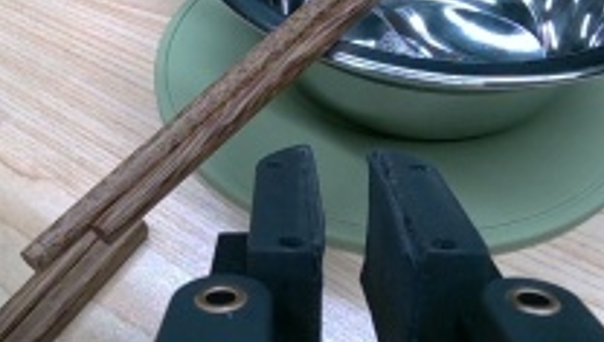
> the spot at pixel (489, 207) vs the spot at pixel (288, 62), which is further away
the spot at pixel (489, 207)
> how far is the spot at pixel (602, 204) from the spot at pixel (288, 62) in real life
Report lengths in inches. No need to be exact.
4 inches
> How far is the spot at pixel (500, 10) from me, looking through this camera? Report lengths in inches. No need to be exact.
8 inches
> Guess how far the spot at pixel (602, 204) is from the lens. Report lengths in inches. No need to be exact.
7 inches
> the depth at the spot at pixel (164, 44)? Report lengths in inches. No need to be exact.
9 inches
> Quick one: depth of the spot at pixel (137, 250)? Report lengths in inches. No need to be exact.
6 inches
> Work out how far the spot at pixel (207, 195) is from the camera's viewpoint. Report lengths in inches. No need to be exact.
7 inches
